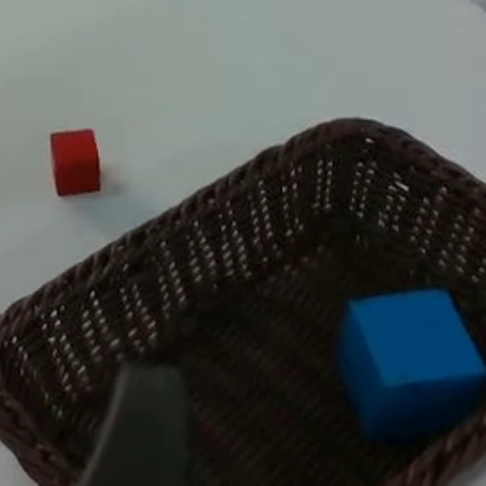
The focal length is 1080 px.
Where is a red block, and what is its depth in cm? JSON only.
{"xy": [74, 149], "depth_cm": 68.6}
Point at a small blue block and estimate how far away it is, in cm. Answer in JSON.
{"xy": [411, 365], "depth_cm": 51.6}
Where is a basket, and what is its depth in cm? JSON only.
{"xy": [233, 284], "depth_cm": 61.5}
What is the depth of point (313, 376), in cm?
57.5
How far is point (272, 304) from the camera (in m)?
0.61
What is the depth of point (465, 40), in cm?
82.2
